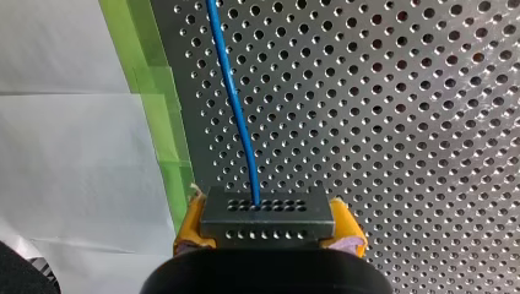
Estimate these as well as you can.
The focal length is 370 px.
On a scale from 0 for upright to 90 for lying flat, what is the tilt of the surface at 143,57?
89 degrees
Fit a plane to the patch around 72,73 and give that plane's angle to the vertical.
87 degrees
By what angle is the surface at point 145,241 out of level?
5 degrees
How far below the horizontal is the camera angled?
59 degrees
